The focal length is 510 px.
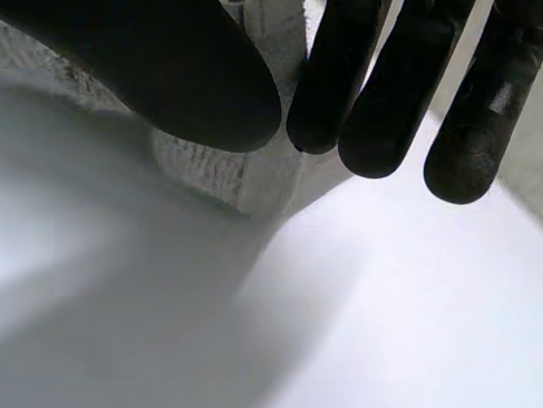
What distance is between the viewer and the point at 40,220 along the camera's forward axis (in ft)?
0.637

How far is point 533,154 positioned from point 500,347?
0.333 meters

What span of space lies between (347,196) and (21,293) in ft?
0.746

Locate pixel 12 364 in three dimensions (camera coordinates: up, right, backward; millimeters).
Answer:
(-48, -78, -158)

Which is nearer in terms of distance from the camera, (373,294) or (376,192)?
(373,294)

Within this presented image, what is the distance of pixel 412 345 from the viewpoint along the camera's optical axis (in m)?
0.283

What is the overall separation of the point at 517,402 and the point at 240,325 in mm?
204

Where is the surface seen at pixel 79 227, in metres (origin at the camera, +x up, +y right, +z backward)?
(-0.009, -0.074, -0.203)

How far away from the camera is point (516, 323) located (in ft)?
1.250

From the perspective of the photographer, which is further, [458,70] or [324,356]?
[458,70]

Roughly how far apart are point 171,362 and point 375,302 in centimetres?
13.5

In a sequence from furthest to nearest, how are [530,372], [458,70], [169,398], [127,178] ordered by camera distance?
[458,70], [530,372], [127,178], [169,398]

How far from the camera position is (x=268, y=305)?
0.778 ft

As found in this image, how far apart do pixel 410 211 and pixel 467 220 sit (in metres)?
0.096

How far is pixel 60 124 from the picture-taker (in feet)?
0.754

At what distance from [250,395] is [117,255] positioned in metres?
0.075

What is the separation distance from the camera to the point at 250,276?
242 millimetres

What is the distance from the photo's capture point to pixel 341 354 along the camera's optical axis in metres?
0.244

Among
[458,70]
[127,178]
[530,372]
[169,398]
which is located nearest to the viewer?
[169,398]

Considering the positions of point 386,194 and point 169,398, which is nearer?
point 169,398

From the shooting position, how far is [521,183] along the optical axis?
1.991 feet

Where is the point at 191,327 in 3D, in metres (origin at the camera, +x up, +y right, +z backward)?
(-0.048, -0.031, -0.204)

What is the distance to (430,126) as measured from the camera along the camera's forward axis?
59.1 cm
